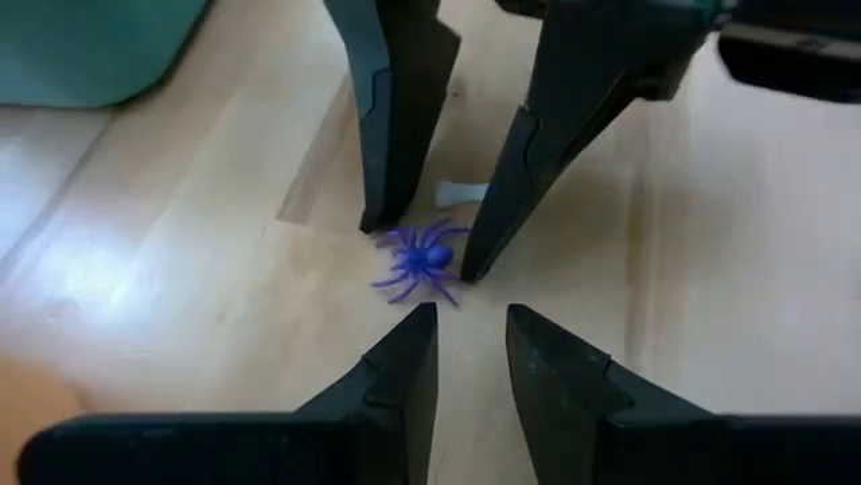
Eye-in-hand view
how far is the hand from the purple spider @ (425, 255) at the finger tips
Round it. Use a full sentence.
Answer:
The straight-line distance between the gripper tips and the purple spider @ (425, 255) is 4 cm.
